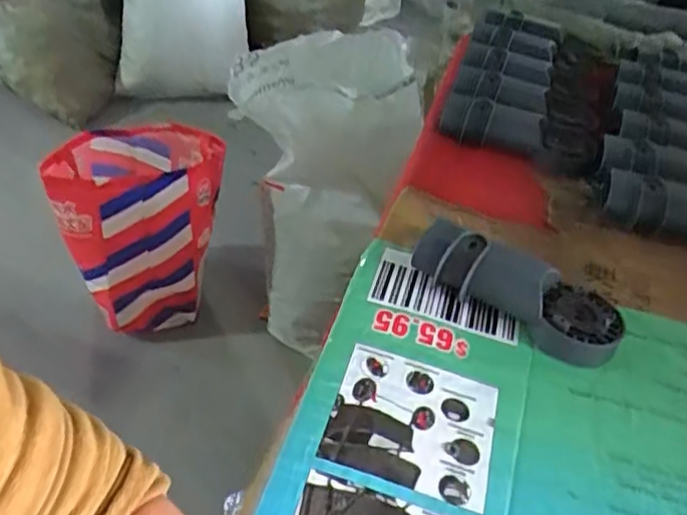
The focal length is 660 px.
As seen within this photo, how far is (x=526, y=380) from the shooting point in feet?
1.56

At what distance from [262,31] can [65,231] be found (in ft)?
3.25

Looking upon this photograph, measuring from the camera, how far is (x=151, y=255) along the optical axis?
4.161 ft

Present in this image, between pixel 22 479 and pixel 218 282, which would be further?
pixel 218 282

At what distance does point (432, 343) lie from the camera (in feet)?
1.62

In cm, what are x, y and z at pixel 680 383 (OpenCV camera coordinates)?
(24.4, 9.1, 48.8)

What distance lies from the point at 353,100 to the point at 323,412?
2.335 ft

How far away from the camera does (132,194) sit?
1244mm

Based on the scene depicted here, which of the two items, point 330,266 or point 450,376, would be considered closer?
point 450,376

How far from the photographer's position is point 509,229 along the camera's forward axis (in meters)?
0.61

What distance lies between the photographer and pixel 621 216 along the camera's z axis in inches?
23.72

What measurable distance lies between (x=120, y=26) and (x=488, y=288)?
185.0 cm

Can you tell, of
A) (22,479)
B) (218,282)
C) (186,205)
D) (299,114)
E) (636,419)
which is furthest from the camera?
(218,282)

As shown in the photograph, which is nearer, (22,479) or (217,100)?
(22,479)

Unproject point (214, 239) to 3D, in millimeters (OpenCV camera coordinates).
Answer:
(-328, -44, 1655)

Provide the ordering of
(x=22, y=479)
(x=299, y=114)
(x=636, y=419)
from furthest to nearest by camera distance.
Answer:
(x=299, y=114) > (x=636, y=419) > (x=22, y=479)

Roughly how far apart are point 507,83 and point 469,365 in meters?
0.43

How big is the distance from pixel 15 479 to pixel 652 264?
54.8 cm

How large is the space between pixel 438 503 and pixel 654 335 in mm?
235

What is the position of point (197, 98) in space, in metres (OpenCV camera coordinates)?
(-0.397, -0.431, 1.770)

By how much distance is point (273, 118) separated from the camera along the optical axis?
3.483ft

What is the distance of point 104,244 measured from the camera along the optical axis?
4.007 ft

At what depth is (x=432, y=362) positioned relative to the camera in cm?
47.7
